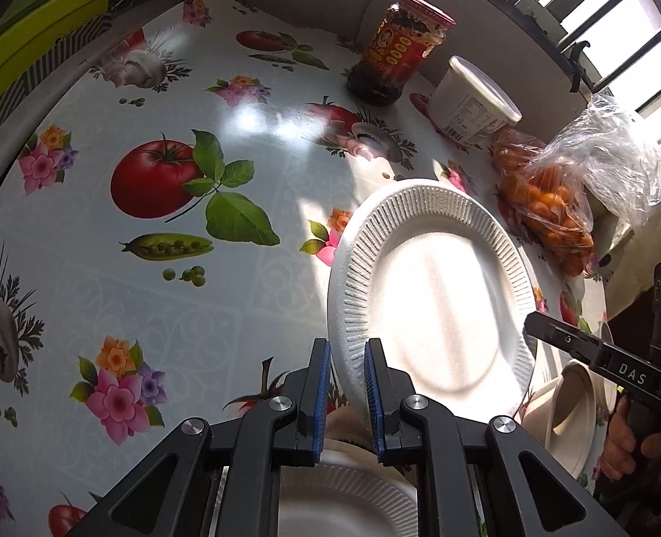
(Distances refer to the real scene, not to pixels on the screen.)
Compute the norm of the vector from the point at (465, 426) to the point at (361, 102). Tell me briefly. About 31.1 centimetres apart.
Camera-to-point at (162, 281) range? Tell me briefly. The camera is 14.1 centimetres from the point at (162, 281).
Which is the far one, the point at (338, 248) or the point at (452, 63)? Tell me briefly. Probably the point at (452, 63).
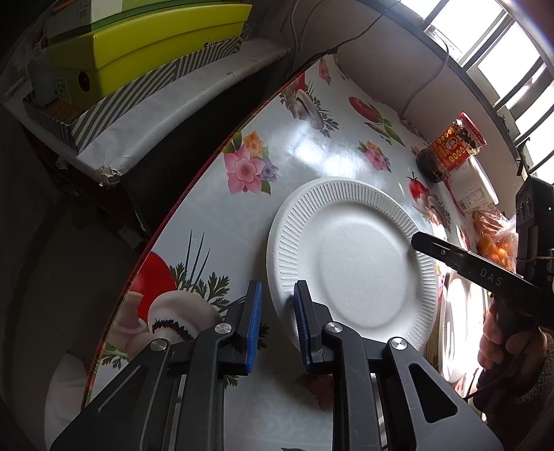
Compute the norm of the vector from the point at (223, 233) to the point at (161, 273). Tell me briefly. About 4.9 centimetres apart.
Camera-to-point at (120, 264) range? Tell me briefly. The camera is 60.2 centimetres from the point at (120, 264).
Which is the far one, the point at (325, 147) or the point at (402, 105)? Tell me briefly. Probably the point at (402, 105).
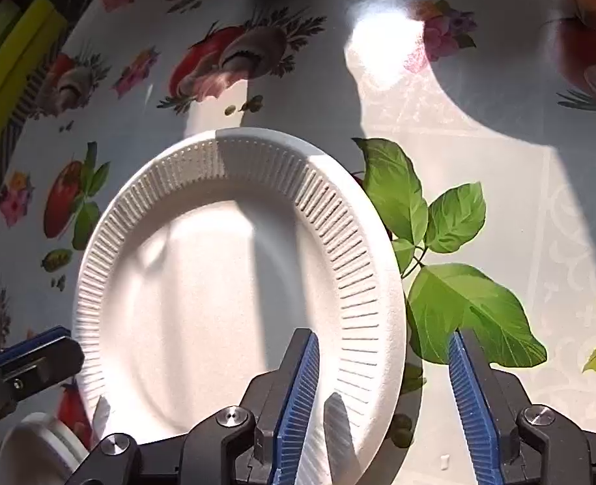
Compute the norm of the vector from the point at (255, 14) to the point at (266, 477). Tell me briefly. About 27.7 centimetres apart.
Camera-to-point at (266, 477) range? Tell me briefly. The camera is 6.6 centimetres from the point at (266, 477).
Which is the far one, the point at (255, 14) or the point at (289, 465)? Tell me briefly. Probably the point at (255, 14).
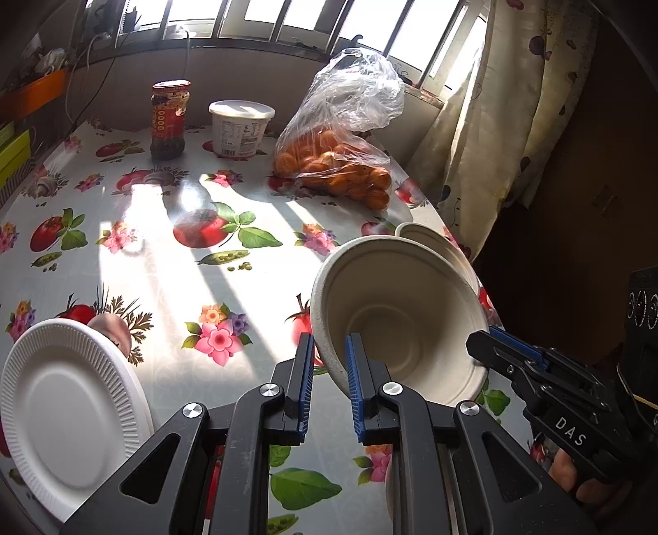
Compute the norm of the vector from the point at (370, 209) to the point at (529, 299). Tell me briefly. About 77.9 centimetres apart.
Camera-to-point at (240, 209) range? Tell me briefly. The camera is 30.6 centimetres from the point at (240, 209).
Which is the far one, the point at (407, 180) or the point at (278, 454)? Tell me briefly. Probably the point at (407, 180).
